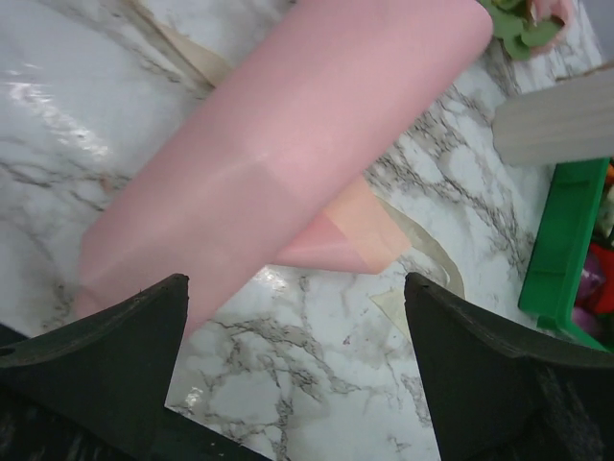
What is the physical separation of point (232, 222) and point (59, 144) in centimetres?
10.9

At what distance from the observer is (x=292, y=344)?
29.3 cm

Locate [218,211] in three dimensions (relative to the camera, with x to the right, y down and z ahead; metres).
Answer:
(-0.049, -0.011, 0.201)

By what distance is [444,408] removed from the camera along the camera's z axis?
0.345 ft

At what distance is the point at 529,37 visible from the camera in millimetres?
388

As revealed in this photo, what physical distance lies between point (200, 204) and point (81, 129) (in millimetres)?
89

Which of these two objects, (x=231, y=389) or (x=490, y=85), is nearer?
(x=231, y=389)

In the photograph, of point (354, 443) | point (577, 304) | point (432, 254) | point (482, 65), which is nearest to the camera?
point (354, 443)

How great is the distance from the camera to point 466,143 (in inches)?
15.81

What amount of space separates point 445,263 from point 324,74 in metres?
0.247

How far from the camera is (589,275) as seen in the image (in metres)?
0.435

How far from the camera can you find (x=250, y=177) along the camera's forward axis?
20.7 centimetres

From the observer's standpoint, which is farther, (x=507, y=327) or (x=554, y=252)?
(x=554, y=252)

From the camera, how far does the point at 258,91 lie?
0.214m

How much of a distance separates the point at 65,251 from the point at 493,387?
224mm

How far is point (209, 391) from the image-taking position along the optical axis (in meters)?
0.259

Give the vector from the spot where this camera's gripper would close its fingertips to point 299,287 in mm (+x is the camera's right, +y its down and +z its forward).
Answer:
(-2, 23, 147)

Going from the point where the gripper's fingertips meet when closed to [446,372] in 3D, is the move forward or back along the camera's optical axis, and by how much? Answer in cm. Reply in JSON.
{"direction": "back", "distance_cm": 4.7}

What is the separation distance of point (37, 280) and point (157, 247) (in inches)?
3.09

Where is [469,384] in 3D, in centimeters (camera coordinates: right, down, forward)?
(3.8, 3.6, 8.8)

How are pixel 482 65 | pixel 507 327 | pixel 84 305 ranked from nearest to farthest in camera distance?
pixel 507 327 → pixel 84 305 → pixel 482 65

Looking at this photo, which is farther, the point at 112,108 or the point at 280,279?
the point at 280,279

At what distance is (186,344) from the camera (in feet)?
0.821

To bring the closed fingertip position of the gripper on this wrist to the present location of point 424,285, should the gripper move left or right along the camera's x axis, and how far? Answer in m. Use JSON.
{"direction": "right", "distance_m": 0.044}

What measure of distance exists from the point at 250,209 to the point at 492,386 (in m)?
0.157

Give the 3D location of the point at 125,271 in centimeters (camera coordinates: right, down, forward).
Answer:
(-9.0, 1.9, 18.3)

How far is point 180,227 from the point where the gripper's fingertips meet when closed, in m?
0.078
